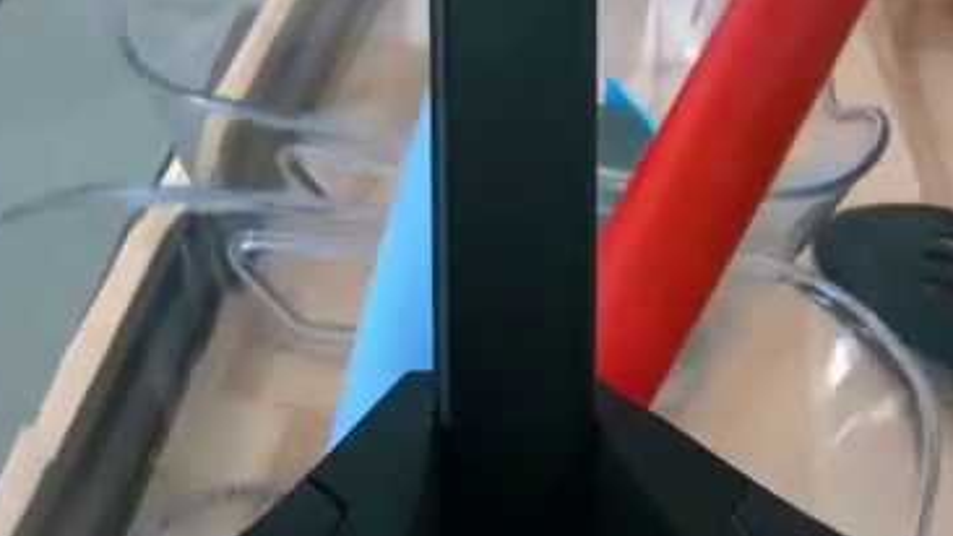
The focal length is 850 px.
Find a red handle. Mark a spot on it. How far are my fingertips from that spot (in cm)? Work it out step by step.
Where the fingertips would meet: at (505, 410), depth ≈ 11.0 cm
Red handle: at (759, 76), depth ≈ 14.2 cm
Ahead = object depth - fingertip depth = 14.2 - 11.0 = 3.2 cm
Right of the fingertips ≈ 4.6 cm
Down from the fingertips ≈ -5.0 cm
Distance = √(ahead² + right² + down²) = √(3.2² + 4.6² + (-5.0)²) = 7.5 cm
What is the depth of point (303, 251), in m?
0.29
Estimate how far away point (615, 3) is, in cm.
37.5
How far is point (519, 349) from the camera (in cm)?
8.2
